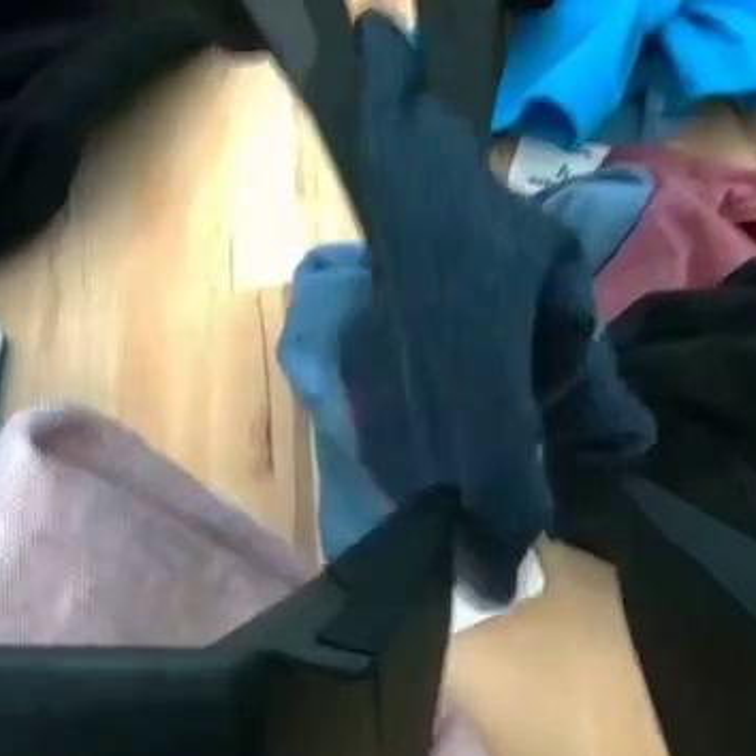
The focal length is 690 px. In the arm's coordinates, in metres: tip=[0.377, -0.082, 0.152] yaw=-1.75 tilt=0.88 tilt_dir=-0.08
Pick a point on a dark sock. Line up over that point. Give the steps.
Dark sock: pixel (453, 321)
Spot straight below the gripper: (543, 511)
Error right in the image ≈ -0.012 m
Error up in the image ≈ 0.023 m
Image right, in the arm's axes = (cos(yaw), sin(yaw)) = (cos(-1.75), sin(-1.75)) = (-0.178, -0.984)
Image up, in the arm's axes = (-sin(yaw), cos(yaw)) = (0.984, -0.178)
Move = error right · image right + error up · image up = -0.012 · (-0.178, -0.984) + 0.023 · (0.984, -0.178) = (0.025, 0.008) m
Goal = tip + move = (0.377, -0.082) + (0.025, 0.008) = (0.402, -0.074) m
Distance to move = √(0.025² + 0.008²) = 0.026 m
Already lined up (within 0.02 m)? 0.026 ≥ 0.02, so no
